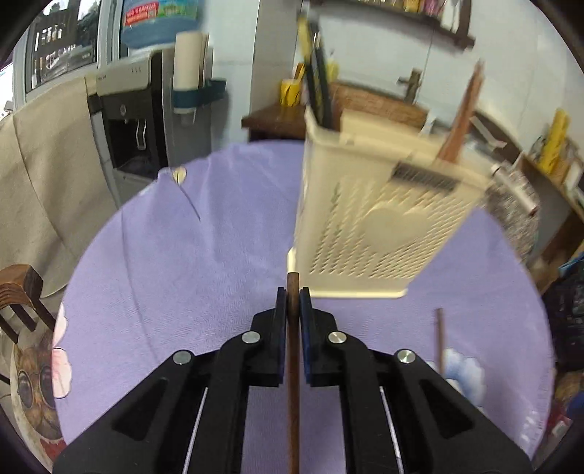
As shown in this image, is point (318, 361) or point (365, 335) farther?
point (365, 335)

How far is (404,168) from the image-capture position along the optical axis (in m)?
0.113

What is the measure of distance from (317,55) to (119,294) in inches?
10.84

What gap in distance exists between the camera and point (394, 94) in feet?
2.583

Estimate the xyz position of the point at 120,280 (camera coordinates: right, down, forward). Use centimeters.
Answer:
(-18.5, 4.8, 18.7)

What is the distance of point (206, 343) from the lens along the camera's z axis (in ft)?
0.541

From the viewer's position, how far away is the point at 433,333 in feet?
0.622

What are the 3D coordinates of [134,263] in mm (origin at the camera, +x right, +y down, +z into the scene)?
(-177, 31, 206)

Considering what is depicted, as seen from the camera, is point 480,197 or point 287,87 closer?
point 480,197

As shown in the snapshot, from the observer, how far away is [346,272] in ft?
0.623

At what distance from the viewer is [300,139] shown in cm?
62.7

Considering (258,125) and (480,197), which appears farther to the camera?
(258,125)

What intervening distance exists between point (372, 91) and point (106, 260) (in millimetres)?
986

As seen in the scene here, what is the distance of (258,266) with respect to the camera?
231 millimetres

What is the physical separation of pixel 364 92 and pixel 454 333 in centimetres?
59.9

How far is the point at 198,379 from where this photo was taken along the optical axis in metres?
0.060

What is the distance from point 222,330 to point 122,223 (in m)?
0.210

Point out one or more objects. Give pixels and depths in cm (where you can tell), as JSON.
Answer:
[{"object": "cream perforated utensil holder", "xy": [376, 233], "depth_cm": 15.3}, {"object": "brown wooden chopstick", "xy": [293, 401]}]
